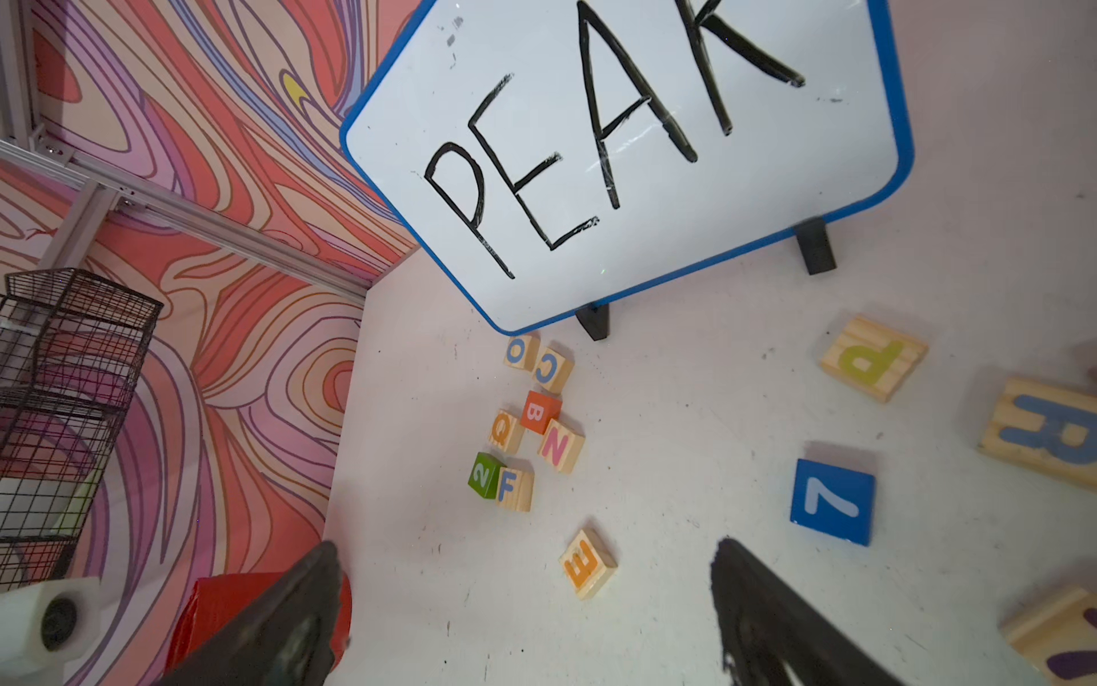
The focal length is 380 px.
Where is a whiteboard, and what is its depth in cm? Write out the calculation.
Position in the image: (592, 146)
Edges: (356, 166), (910, 166)
Apparent size = 910 − 356 = 554 px
True size ≈ 34.6 cm
Distance from the camera = focal length × true size / apparent size = 380 × 34.6 / 554 = 23.7 cm
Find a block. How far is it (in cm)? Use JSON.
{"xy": [874, 355], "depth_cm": 18.9}
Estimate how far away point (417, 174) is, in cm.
29.1
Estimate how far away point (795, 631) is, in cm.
6.6
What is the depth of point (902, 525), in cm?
17.6
